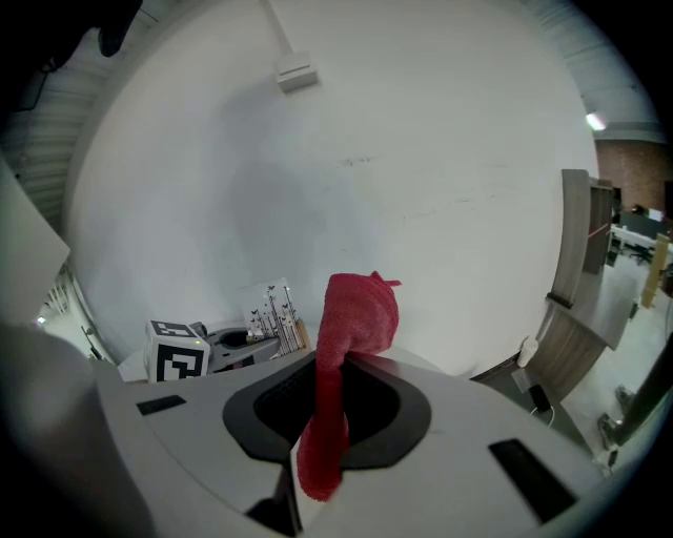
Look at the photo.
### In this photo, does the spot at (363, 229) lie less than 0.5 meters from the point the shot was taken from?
yes

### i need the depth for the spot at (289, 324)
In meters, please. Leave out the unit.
0.273

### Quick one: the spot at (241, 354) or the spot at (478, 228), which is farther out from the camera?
spot at (478, 228)

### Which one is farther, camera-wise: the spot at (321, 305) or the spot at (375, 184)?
spot at (321, 305)

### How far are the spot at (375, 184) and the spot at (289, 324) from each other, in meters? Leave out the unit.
0.332

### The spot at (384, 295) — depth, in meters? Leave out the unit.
0.111

